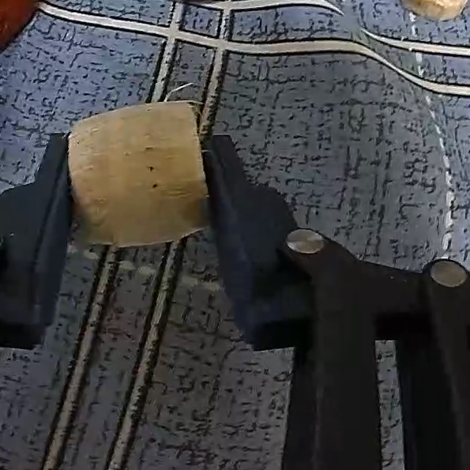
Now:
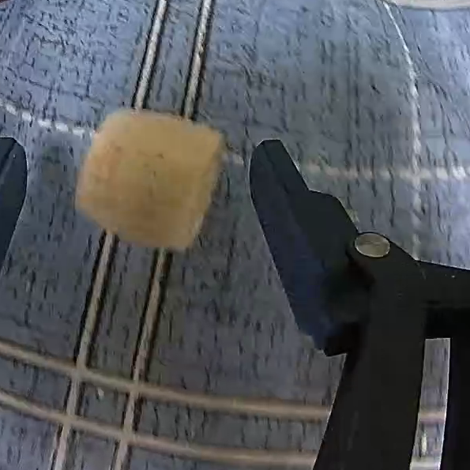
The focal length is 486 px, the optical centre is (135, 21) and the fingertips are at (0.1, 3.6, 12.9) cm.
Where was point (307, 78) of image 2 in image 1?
[324, 193]
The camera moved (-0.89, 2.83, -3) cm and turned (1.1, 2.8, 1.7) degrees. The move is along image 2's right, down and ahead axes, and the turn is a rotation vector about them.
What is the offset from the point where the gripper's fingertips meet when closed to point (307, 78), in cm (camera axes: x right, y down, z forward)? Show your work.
Match in image 1: (324, 193)
Lens distortion: too large to triangulate
Depth ≈ 14.7 cm
Right of the camera ≈ 5.5 cm
Down from the camera ≈ 1.8 cm
From the fingertips = (right, down, depth) - fingertips = (5.5, 1.8, 14.7) - (0.1, 3.6, 12.9) = (5.4, -1.8, 1.8) cm
Is that point where the fingertips would close? no
